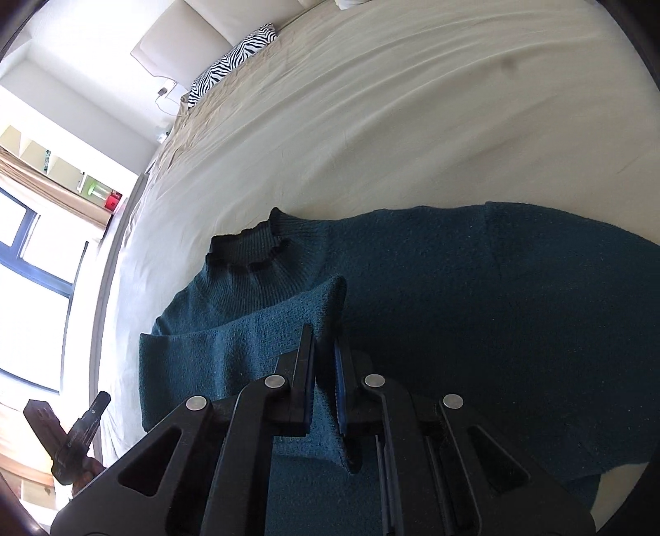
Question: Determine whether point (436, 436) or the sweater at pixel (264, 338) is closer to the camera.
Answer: Point (436, 436)

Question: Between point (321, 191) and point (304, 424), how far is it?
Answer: 19.1 cm

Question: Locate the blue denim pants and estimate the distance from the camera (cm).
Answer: No blue denim pants in view

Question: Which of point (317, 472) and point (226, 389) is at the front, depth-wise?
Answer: Point (317, 472)

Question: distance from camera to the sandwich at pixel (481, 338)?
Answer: No sandwich visible

